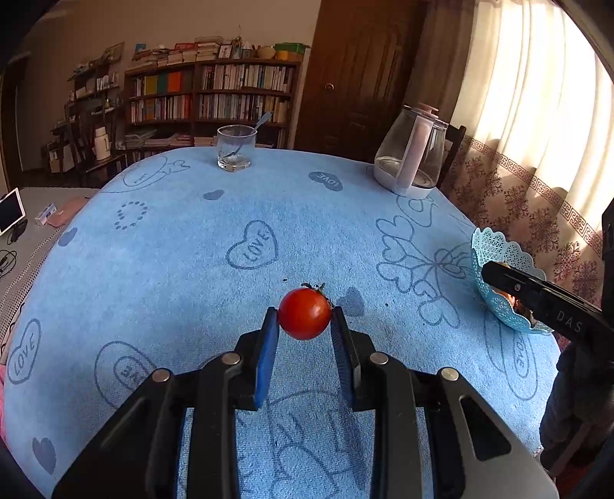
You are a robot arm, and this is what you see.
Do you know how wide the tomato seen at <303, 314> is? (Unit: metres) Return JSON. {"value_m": 0.026}
